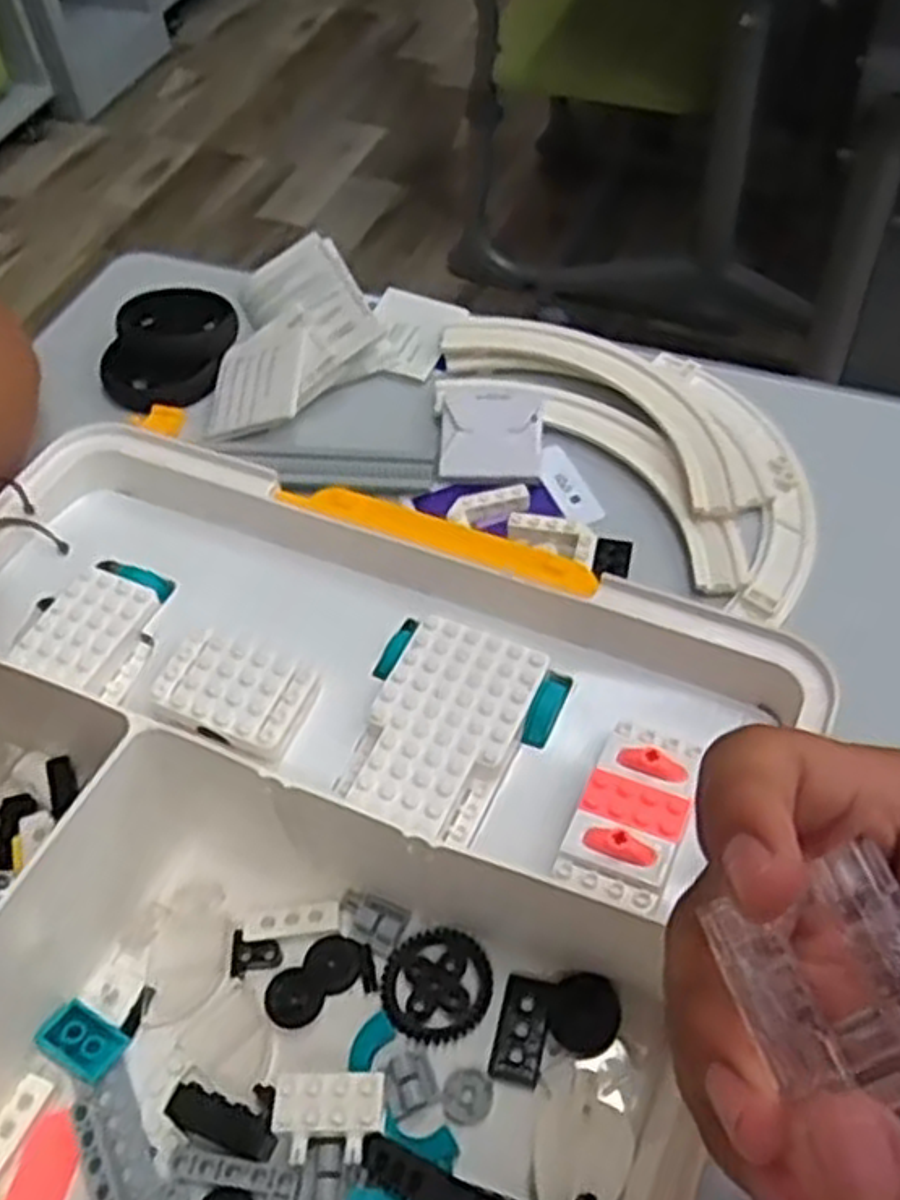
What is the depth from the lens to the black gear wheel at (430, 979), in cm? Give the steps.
Edge pixels: (436, 926), (436, 1047)
Physical span across the line of sight ≈ 4.0 cm
Span in pixels = 1047 - 926 = 121 px
Focal length ≈ 1050 px
Distance from the camera = focal length × physical span / span in pixels = 1050 × 4.0 / 121 = 34.7 cm
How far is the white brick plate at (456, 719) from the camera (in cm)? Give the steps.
Edge pixels: (483, 626), (404, 836)
Physical span across the line of sight ≈ 7.3 cm
Span in pixels = √((483 - 404)² + (836 - 626)²) = 224 px
Distance from the camera = focal length × physical span / span in pixels = 1050 × 7.3 / 224 = 34.2 cm
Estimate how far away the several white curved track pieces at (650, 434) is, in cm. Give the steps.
Edge pixels: (461, 313), (795, 607)
Physical span across the line of sight ≈ 21.9 cm
Span in pixels = √((795 - 461)² + (607 - 313)²) = 445 px
Distance from the camera = focal length × physical span / span in pixels = 1050 × 21.9 / 445 = 51.7 cm
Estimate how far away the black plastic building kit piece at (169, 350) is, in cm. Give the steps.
Edge pixels: (104, 351), (229, 350)
Physical span across the line of sight ≈ 6.6 cm
Span in pixels = √((229 - 104)² + (351 - 350)²) = 125 px
Distance from the camera = focal length × physical span / span in pixels = 1050 × 6.6 / 125 = 55.4 cm
